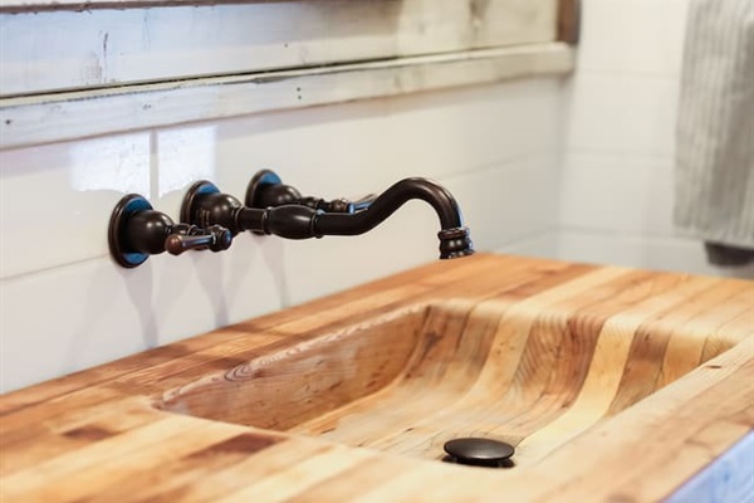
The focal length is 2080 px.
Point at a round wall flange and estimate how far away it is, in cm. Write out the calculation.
Position in the image: (122, 233)
Edge pixels: (122, 265), (128, 194)
Size in pixels = sqrt((128 - 122)^2 + (265 - 194)^2) = 71 px
Physical size: about 6.2 cm
Distance = focal length * physical size / size in pixels = 2080 * 6.2 / 71 = 181.6 cm
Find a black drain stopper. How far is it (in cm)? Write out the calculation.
Position in the image: (479, 453)
Edge pixels: (444, 448), (512, 454)
Size in pixels = sqrt((512 - 444)^2 + (454 - 448)^2) = 68 px
Physical size: about 5.9 cm
Distance = focal length * physical size / size in pixels = 2080 * 5.9 / 68 = 180.5 cm
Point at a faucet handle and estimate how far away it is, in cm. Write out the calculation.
Position in the image: (156, 233)
Edge pixels: (108, 228), (230, 240)
Size in pixels = sqrt((230 - 108)^2 + (240 - 228)^2) = 123 px
Physical size: about 10.5 cm
Distance = focal length * physical size / size in pixels = 2080 * 10.5 / 123 = 177.6 cm
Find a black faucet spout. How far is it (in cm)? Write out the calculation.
Position in the image: (373, 216)
Edge pixels: (248, 214), (461, 216)
Size in pixels = sqrt((461 - 248)^2 + (216 - 214)^2) = 213 px
Physical size: about 17.9 cm
Distance = focal length * physical size / size in pixels = 2080 * 17.9 / 213 = 174.8 cm
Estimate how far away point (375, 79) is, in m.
2.06
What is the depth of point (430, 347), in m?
2.04
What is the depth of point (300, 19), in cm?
196.6
